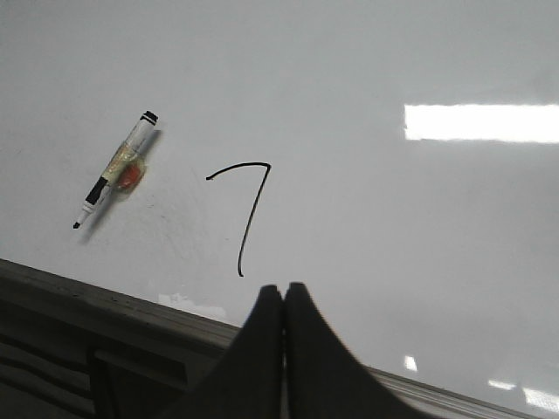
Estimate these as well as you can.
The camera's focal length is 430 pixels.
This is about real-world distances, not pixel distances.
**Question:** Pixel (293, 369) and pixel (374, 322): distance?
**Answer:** Approximately 24.6 centimeters

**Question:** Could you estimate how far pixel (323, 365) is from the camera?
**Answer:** Approximately 7.4 centimeters

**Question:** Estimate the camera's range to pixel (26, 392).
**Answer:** Approximately 62.2 centimeters

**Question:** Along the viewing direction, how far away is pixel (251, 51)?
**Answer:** Approximately 43.8 centimeters

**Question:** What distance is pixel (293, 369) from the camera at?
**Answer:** Approximately 8.2 centimeters

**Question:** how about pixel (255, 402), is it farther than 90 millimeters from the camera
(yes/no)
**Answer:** No

